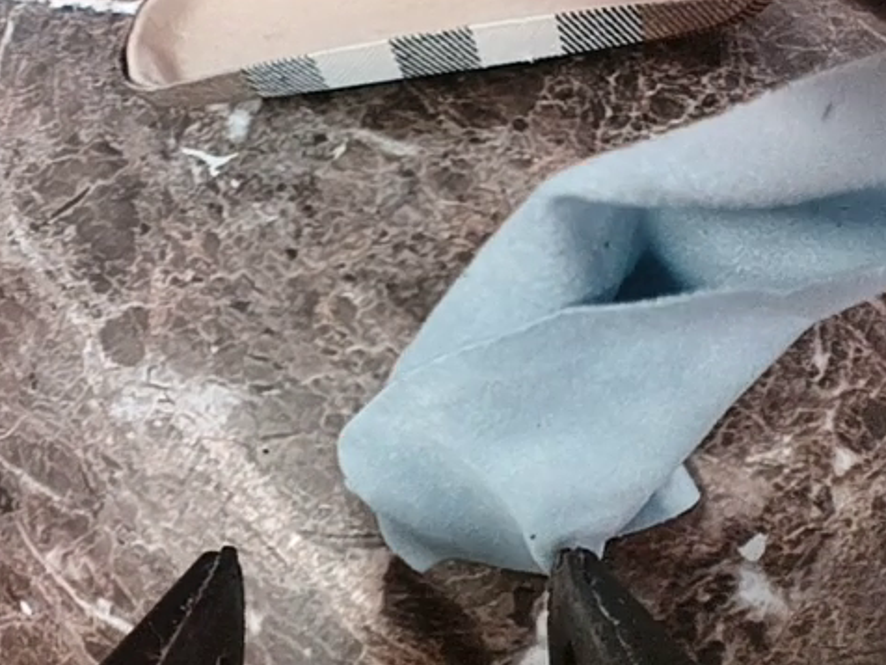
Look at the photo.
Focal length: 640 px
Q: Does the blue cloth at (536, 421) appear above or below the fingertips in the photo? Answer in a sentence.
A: In the photo, the blue cloth at (536, 421) is above the fingertips.
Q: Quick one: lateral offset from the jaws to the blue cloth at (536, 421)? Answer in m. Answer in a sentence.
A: The lateral shift required before the jaws line up with the blue cloth at (536, 421) is 0.022 m to the right.
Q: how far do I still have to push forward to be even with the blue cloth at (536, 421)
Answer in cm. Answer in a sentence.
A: Along where the gripper points, the separation between its tips and the blue cloth at (536, 421) is 1.2 cm.
